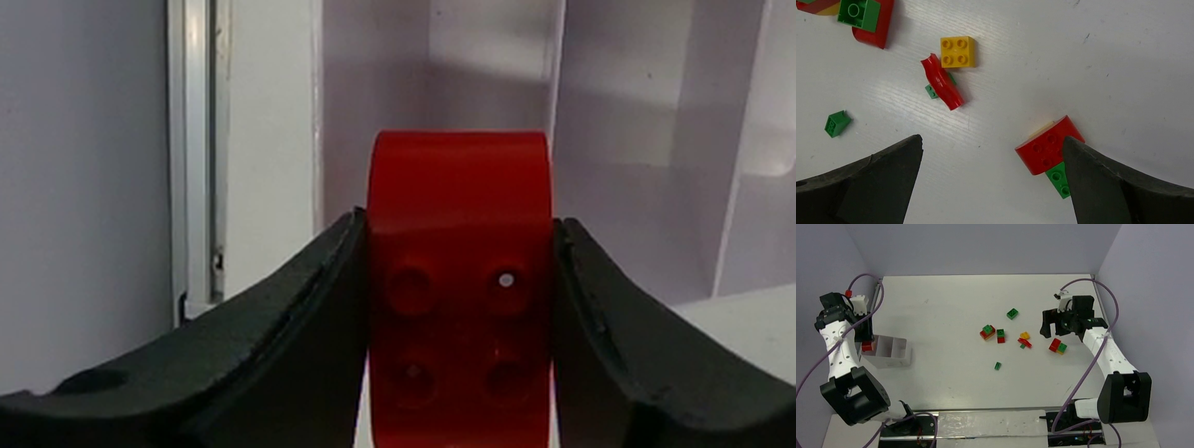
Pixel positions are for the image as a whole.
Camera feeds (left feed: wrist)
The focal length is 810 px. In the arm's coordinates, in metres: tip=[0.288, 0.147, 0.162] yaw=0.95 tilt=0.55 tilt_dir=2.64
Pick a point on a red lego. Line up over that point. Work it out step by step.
Red lego: pixel (460, 295)
Where the gripper would land: (460, 230)
Offset right in the image ≈ 0.001 m
Offset up in the image ≈ -0.007 m
Image right, in the arm's axes = (cos(yaw), sin(yaw)) = (cos(0.95), sin(0.95)) = (0.582, 0.813)
Image up, in the arm's axes = (-sin(yaw), cos(yaw)) = (-0.813, 0.582)
Move = offset right · image right + offset up · image up = 0.001 · (0.582, 0.813) + (-0.007) · (-0.813, 0.582) = (0.006, -0.003) m
New position = tip + move = (0.288, 0.147) + (0.006, -0.003) = (0.294, 0.144) m
Length of the move = √(0.006² + (-0.003)²) = 0.007 m
Already lined up (within 0.02 m)? 0.007 < 0.02, so yes
